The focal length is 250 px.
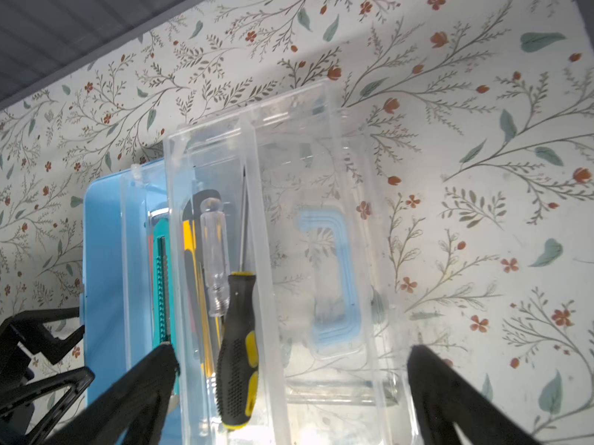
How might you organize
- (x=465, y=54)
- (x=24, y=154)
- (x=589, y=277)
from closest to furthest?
(x=589, y=277) → (x=465, y=54) → (x=24, y=154)

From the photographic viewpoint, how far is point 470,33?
9.55 inches

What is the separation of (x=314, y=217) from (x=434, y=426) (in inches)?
8.13

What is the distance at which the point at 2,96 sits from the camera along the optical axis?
0.51m

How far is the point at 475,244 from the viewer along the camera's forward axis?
22.9 centimetres

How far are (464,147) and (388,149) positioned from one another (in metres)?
0.07

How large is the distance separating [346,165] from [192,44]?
0.28m

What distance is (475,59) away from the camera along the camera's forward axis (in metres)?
0.24

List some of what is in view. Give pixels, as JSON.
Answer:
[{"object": "clear tray", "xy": [211, 161]}]

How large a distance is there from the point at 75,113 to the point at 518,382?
659 millimetres

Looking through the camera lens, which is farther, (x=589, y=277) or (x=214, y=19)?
(x=214, y=19)

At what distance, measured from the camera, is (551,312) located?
21.0cm

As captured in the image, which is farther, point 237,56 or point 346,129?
point 237,56

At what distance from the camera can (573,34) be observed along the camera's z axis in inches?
8.61

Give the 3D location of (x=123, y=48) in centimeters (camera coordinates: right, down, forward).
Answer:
(-27.7, -26.2, 38.7)

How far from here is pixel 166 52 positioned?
0.36 meters

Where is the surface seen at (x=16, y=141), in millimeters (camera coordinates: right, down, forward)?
(-526, -142, 453)

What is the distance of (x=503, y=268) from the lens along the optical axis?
221 millimetres
